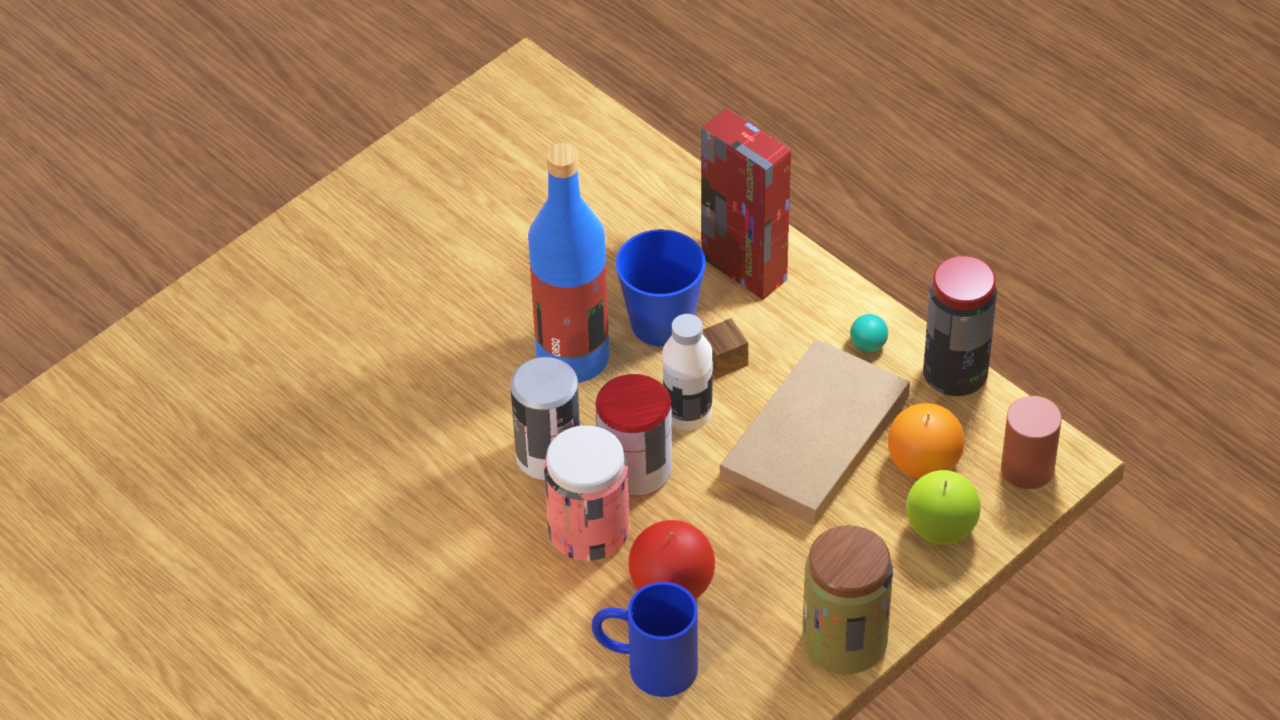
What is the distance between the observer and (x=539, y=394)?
3025mm

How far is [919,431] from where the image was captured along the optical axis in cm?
305.7

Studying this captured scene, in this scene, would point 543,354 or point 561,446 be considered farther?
point 543,354

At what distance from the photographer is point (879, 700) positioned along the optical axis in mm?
3945

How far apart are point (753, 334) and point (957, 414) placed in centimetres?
23.2

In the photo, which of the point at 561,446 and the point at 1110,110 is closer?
the point at 561,446

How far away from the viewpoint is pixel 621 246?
10.442ft

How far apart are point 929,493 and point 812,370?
0.719 ft

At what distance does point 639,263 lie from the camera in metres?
3.215

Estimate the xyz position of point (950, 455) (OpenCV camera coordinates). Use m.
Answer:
(0.306, 0.094, 3.062)

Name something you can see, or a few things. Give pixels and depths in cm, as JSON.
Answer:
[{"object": "mug", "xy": [657, 638], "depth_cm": 287.1}, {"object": "box", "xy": [814, 431], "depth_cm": 311.3}]

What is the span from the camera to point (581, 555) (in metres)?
3.034

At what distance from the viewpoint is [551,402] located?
9.904ft

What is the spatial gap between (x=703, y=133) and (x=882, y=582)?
54.3 centimetres

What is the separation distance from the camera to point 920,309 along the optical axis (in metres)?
4.361

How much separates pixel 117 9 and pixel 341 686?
6.806ft

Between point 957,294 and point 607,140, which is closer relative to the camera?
point 957,294

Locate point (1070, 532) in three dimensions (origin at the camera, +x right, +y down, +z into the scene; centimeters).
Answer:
(57.0, 22.8, 410.9)
